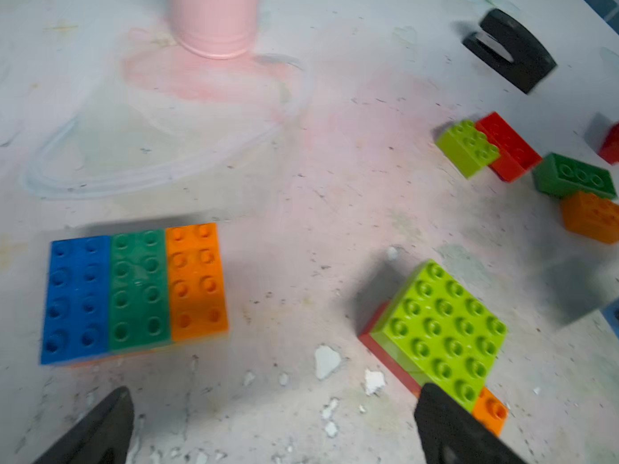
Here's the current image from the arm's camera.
Question: Which edge of the orange top brick at (197,292), right or left as the camera sees it, should a person grab to hold it at the end nearest the gripper?
Answer: right

Question: Does nudging the black stapler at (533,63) on its left side, as the camera sees it, move it closer or farther, relative to the green brick at (438,330)?
Answer: farther

Question: If you read the photo like a line of Hebrew text, does the black stapler come before or after the middle?
Answer: before

Question: Which half of a non-mirrored copy of this photo contains the green brick at (438,330), right or left?
Answer: right

Question: Is the orange top brick at (197,292) more or less of a hazard to an arm working on the left side of the view than to one on the right?
Answer: more

